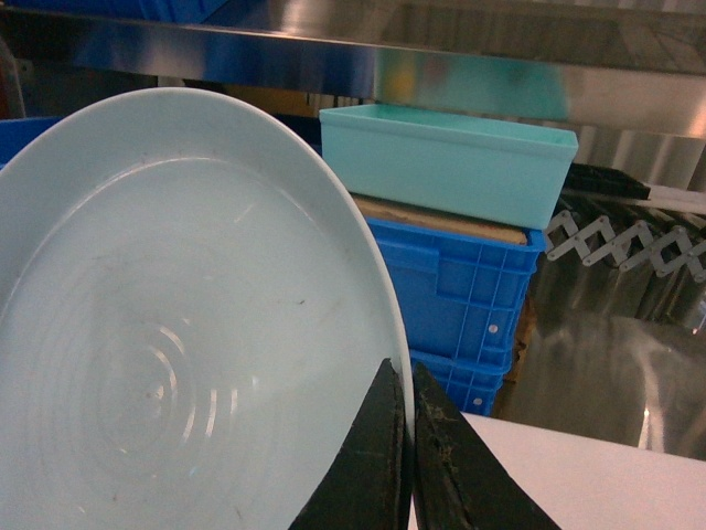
- For this image, is the camera closer to the point at (431, 412) or not, when compared with the point at (71, 186)?
- yes
- depth from camera for the point at (371, 257)
Give it in inches.
- approximately 3.7 inches
- If you measured from the camera, would the point at (462, 262) or the point at (184, 237) be closer?
- the point at (184, 237)
- How far are the point at (462, 262) and the point at (342, 477) from each other? Give it in inches.
- approximately 17.5 inches
